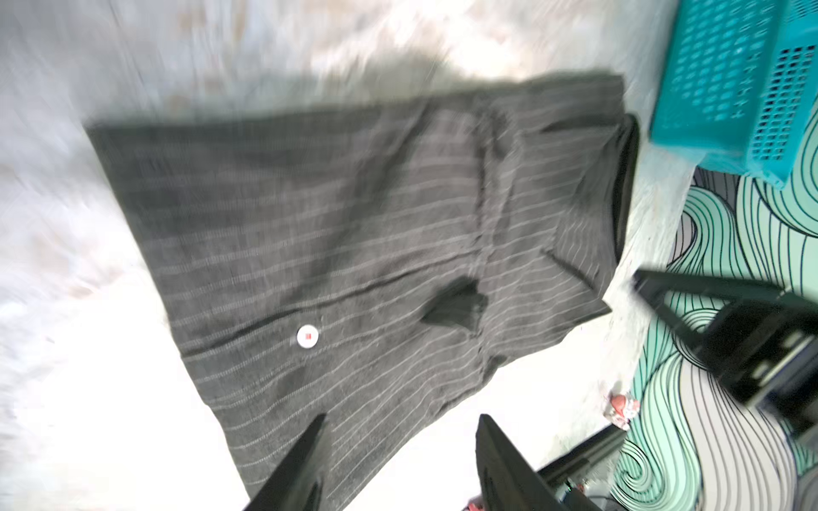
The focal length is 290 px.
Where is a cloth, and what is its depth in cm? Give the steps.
Position in the image: (413, 226)
Opposite edges: (360, 108), (395, 451)
Span in pixels = √((395 − 360)² + (451 − 108)²) = 345 px
Actual span ≈ 24.9 cm
Distance from the camera = focal length × actual span / span in pixels = 290 × 24.9 / 345 = 20.9 cm
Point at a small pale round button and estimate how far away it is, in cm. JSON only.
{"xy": [308, 332], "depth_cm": 17.4}
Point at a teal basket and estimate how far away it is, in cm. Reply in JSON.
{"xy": [739, 84], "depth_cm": 31.4}
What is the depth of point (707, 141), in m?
0.344
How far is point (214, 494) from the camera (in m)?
0.175
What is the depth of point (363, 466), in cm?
22.7
